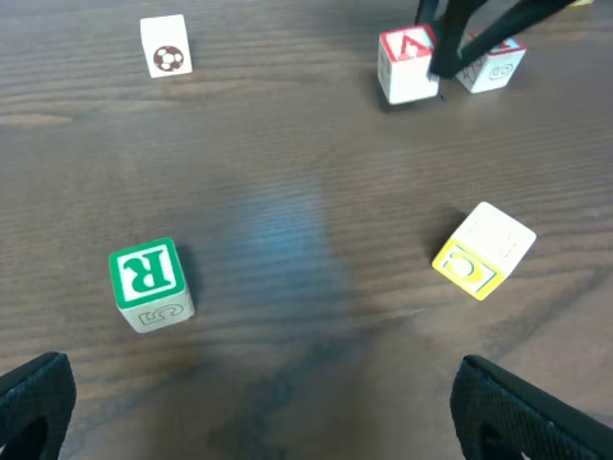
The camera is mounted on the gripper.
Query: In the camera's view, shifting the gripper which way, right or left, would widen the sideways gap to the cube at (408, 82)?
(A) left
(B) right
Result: A
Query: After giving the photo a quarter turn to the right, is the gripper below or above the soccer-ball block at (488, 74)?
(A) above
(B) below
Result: A
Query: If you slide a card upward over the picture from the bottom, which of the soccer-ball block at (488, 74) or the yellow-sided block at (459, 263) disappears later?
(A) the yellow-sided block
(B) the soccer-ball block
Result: B
